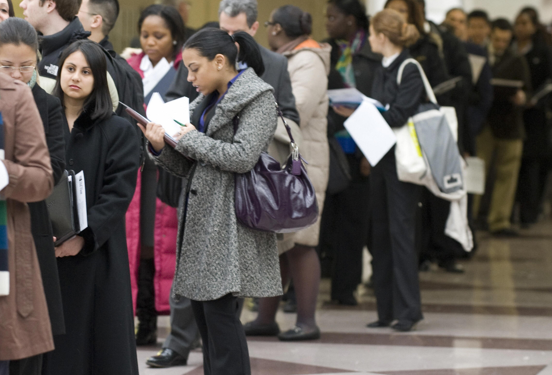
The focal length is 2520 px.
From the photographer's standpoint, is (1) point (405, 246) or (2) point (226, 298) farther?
(1) point (405, 246)

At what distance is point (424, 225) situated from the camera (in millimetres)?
19894

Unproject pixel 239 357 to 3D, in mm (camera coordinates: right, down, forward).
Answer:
(-138, 648, 9646)

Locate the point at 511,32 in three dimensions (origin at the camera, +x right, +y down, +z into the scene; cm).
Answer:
(227, -149, 2429)

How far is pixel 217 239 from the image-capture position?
9653mm

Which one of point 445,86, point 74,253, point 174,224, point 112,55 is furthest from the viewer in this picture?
point 445,86

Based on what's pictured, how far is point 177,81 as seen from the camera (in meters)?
12.9

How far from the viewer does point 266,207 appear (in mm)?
9658

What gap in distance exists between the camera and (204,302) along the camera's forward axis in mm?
9726

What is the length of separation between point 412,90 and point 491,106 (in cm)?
874

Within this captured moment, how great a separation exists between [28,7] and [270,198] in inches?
54.5

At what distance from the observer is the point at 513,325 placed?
51.8ft

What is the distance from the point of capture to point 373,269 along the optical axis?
1514cm

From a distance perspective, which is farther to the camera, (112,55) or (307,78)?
(307,78)

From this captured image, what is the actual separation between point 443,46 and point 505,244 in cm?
486

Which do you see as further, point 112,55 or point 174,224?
point 174,224

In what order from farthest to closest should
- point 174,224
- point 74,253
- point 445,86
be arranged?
point 445,86 → point 174,224 → point 74,253

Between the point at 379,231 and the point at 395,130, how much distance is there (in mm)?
667

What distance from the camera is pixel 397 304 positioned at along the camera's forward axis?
50.0ft

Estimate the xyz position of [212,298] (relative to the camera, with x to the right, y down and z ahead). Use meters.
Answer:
(-0.24, 0.42, 9.51)

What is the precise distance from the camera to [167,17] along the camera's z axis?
1389 centimetres

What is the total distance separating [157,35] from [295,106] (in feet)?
2.91

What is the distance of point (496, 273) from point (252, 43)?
30.2ft
